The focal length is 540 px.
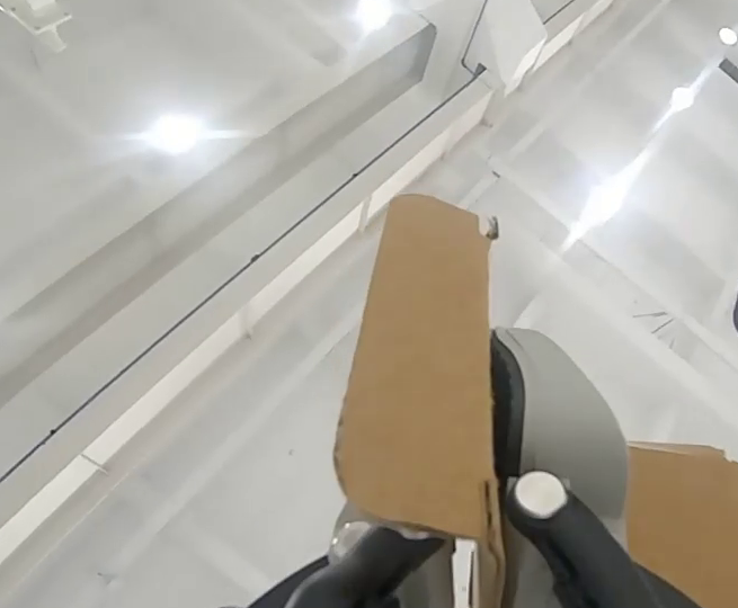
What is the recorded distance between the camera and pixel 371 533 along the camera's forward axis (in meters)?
0.084

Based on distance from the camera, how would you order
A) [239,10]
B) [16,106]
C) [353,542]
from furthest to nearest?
[239,10] > [16,106] > [353,542]

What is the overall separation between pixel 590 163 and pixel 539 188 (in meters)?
0.602

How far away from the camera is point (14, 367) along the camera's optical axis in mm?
3820

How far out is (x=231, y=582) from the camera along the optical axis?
3.655m

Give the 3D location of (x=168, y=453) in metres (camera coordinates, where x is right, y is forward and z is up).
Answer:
(-1.397, 4.025, -1.060)

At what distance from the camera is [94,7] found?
459.9 centimetres

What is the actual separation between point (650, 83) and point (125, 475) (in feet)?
19.629

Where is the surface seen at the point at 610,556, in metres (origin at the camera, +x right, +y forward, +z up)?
(0.035, 0.069, -0.036)

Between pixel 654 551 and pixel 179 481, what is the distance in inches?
165.72

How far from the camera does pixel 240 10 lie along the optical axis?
16.019 feet

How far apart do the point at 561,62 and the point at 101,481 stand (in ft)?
18.620

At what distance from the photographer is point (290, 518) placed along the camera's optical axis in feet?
12.499

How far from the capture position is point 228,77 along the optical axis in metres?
4.661

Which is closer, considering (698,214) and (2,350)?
(2,350)

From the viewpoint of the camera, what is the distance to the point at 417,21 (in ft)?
16.670

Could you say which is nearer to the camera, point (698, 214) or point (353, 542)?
point (353, 542)

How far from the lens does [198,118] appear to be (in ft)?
14.774

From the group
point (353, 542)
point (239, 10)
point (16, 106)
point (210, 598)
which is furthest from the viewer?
point (239, 10)

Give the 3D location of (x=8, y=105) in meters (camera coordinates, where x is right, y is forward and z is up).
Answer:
(-2.478, 4.207, 1.381)

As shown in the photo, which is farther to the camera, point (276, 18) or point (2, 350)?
point (276, 18)

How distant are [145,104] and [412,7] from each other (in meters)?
2.472

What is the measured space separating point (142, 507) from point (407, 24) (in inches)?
178.01
